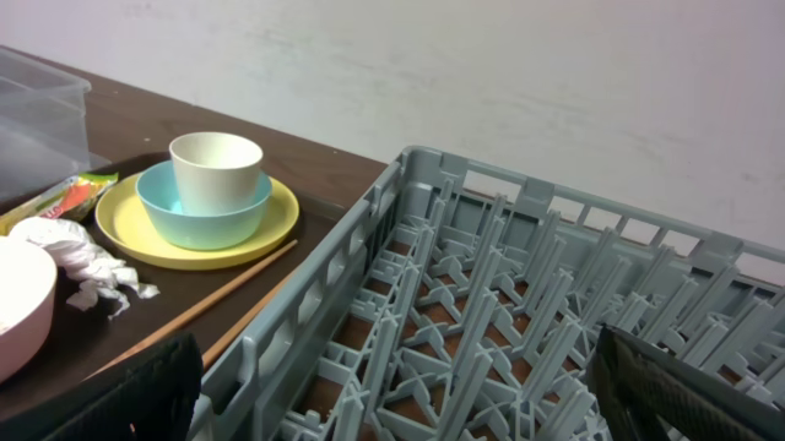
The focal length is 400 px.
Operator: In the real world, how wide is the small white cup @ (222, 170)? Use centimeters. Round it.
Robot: Close to 7 cm.
